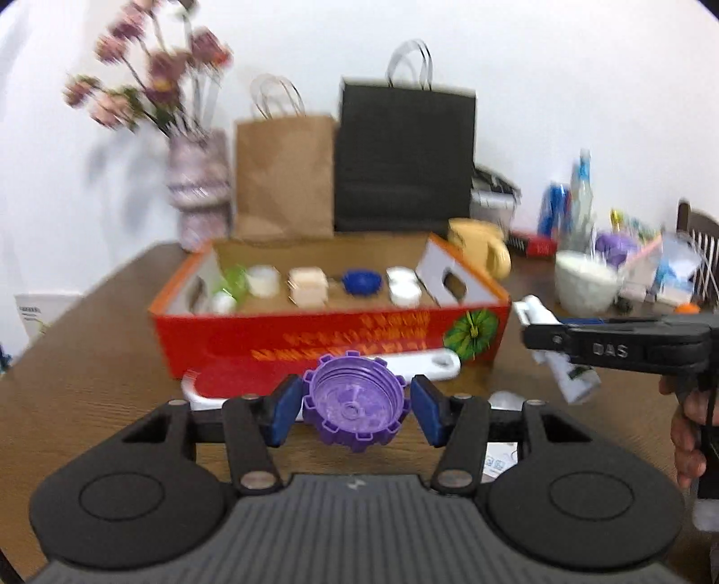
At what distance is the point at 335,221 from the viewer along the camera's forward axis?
2.038 feet

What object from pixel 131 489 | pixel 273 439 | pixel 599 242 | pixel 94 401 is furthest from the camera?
pixel 599 242

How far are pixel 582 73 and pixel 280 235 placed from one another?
0.853 metres

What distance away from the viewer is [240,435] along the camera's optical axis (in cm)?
7.9

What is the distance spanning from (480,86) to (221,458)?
2.605 ft

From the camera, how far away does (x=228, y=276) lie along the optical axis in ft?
1.488

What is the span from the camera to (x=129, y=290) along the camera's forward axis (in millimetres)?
451

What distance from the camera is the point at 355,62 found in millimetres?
571

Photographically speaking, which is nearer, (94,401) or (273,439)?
(273,439)

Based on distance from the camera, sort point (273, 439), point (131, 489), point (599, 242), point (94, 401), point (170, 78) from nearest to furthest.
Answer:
point (131, 489)
point (273, 439)
point (94, 401)
point (170, 78)
point (599, 242)

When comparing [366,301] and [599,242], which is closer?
[366,301]

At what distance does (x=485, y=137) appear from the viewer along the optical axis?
2.140ft

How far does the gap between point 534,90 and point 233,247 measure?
0.739 metres

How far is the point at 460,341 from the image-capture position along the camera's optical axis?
30.5 cm

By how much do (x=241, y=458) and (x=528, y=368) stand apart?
0.326m

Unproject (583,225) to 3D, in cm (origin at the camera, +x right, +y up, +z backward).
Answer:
(55.2, 18.1, -67.3)

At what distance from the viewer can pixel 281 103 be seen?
0.603 metres

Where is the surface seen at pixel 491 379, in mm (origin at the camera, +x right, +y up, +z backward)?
(130, -77, -302)

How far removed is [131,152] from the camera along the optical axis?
2.030ft

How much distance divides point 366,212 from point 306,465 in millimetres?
488

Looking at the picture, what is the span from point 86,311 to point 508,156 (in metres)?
0.880

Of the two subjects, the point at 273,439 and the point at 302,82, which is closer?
the point at 273,439

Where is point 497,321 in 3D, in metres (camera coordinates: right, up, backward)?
(0.134, -0.021, -0.303)
